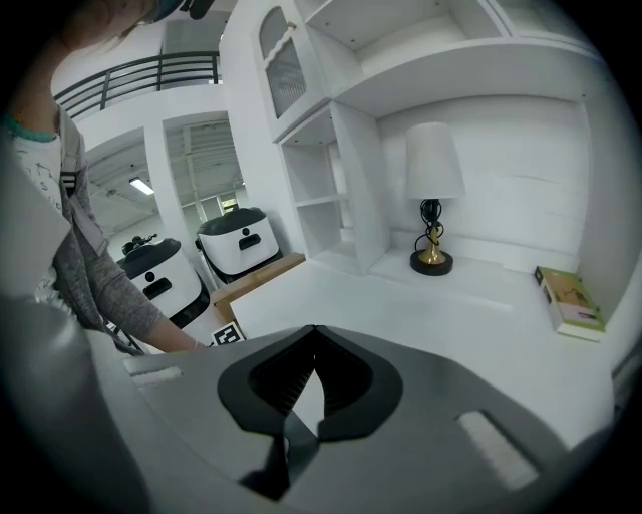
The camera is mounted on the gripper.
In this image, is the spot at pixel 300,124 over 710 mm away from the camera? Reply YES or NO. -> NO.
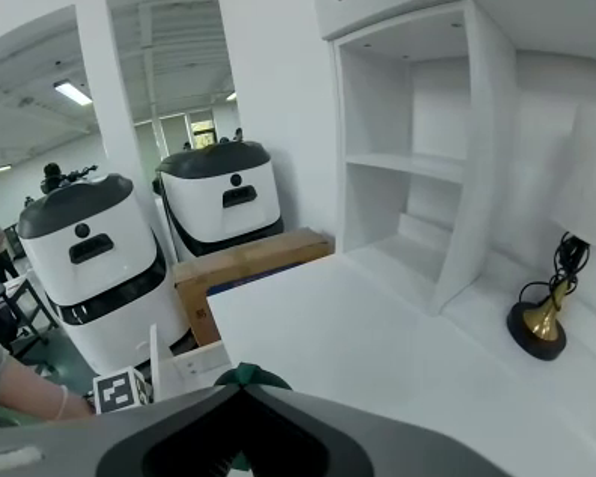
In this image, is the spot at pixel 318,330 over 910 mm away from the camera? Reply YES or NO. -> NO.
